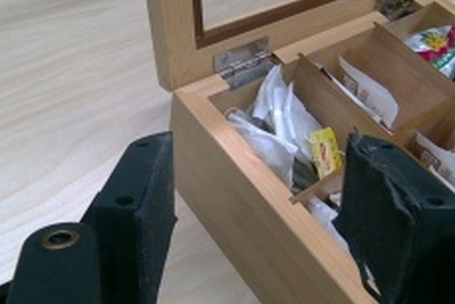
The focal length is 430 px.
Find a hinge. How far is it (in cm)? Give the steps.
Pixel: (243, 62)
Endpoints: (238, 47), (252, 78)
Apparent size = sqrt((252 - 238)^2 + (78 - 47)^2) = 34 px
True size: about 1.8 cm
Depth = focal length * true size / apparent size = 430 * 1.8 / 34 = 22.8 cm
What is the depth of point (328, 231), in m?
0.186
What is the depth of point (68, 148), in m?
0.272
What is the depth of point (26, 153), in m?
0.264
